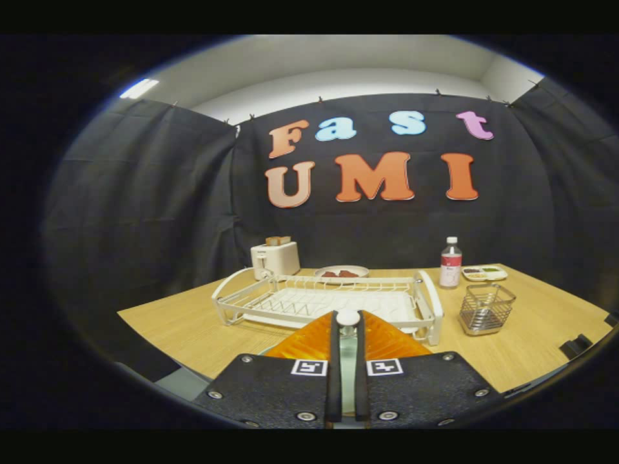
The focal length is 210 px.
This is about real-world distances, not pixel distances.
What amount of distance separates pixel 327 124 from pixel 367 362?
3.804 feet

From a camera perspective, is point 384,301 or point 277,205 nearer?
point 384,301

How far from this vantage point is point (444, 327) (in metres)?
0.306

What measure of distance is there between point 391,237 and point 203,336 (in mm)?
810

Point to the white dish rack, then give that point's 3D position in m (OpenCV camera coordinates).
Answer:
(322, 299), at (0.032, 0.211, 0.546)

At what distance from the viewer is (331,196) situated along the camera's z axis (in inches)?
38.45

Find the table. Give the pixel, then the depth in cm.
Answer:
(182, 325), 39.3 cm

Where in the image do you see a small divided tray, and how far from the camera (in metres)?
[484, 273], 0.532 metres

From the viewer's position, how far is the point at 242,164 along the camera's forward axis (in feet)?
3.858

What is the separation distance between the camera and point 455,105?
0.697 meters

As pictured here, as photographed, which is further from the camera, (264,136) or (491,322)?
(264,136)

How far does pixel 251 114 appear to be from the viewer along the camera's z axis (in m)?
1.231

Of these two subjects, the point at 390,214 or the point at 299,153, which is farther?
the point at 299,153

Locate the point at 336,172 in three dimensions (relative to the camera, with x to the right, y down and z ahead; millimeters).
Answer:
(120, -327, 965)

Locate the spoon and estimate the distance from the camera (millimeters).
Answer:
[347,318], 126 millimeters

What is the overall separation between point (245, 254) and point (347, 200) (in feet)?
2.186

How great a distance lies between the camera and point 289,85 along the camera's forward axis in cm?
120.3

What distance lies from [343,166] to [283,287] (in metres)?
0.675

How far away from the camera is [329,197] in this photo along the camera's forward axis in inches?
38.66

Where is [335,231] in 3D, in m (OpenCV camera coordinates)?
(0.120, -0.005, 0.972)

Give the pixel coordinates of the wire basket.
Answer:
[486,307]

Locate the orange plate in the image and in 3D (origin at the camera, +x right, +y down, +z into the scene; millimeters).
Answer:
(303,343), at (-5, 66, 95)

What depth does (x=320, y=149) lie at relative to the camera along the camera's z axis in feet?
3.271
